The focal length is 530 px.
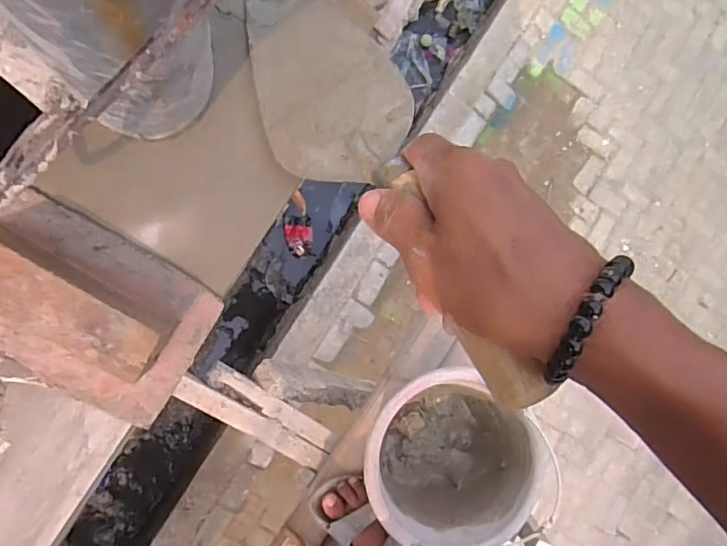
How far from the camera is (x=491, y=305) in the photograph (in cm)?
20.2

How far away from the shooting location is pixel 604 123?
7.763 feet

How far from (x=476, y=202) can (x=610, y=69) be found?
100.01 inches

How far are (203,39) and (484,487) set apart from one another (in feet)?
2.439

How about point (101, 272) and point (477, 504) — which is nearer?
point (101, 272)

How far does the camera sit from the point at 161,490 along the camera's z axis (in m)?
2.224

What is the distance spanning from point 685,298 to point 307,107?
2.510m

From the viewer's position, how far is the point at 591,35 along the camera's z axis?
2343mm

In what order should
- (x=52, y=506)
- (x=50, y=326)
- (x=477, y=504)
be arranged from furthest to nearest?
1. (x=477, y=504)
2. (x=52, y=506)
3. (x=50, y=326)

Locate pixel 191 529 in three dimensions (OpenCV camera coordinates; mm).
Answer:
(-651, 971, 2001)

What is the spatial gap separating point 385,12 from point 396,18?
0.090 meters

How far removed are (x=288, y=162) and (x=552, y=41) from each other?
2361 mm

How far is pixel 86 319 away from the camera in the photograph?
251 mm

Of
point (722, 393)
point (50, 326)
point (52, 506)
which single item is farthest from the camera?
point (52, 506)

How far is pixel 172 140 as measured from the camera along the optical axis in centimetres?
29.7

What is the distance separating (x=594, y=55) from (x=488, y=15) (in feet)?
1.624

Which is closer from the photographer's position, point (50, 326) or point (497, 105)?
point (50, 326)

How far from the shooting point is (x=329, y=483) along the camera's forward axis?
80.2 centimetres

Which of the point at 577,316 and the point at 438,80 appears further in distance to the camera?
the point at 438,80

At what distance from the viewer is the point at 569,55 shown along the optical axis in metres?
2.328

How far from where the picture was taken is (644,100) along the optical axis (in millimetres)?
2379

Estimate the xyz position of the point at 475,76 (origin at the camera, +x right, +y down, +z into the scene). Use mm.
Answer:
(463, -810, 2211)

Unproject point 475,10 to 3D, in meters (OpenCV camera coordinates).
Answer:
(0.520, -1.218, 2.482)
